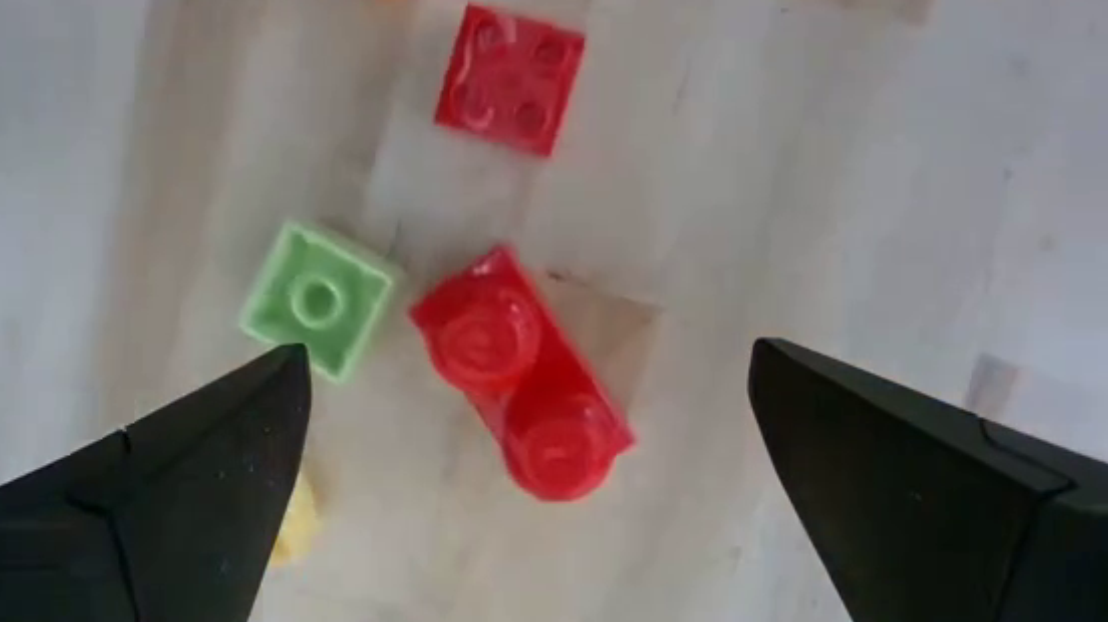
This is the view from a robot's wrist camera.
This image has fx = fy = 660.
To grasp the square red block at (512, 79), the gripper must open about 3.1 cm.
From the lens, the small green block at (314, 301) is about 17.2 cm away.
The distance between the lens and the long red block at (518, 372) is 15.7 cm.
